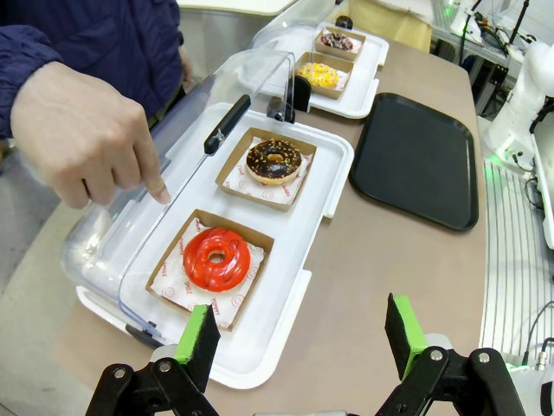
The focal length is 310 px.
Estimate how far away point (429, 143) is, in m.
0.625
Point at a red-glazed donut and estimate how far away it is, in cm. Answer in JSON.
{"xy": [212, 276], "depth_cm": 39.3}
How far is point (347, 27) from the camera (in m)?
0.872
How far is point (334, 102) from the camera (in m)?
0.661
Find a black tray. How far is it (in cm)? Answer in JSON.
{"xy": [414, 159], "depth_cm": 59.1}
